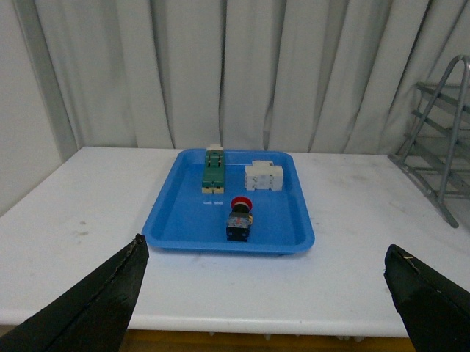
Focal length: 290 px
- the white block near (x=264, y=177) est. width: 7.8 cm
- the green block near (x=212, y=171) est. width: 4.3 cm
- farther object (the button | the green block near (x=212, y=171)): the green block
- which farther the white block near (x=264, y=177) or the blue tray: the white block
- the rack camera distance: 61.9 cm
